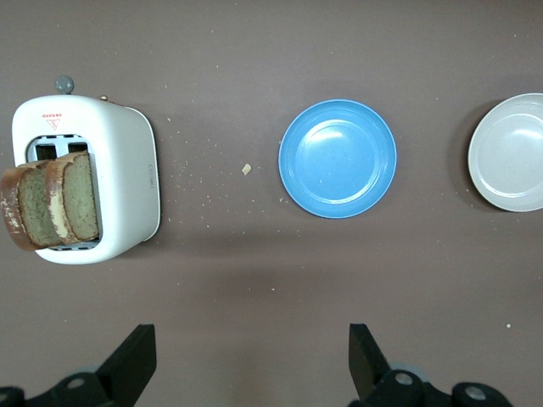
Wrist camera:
In this wrist-camera shot, is the bread slice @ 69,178 to the right or the left of the blue plate @ 338,146?
left
Along the camera's depth axis, is the bread slice farther or closer than the blue plate @ 338,146?
closer
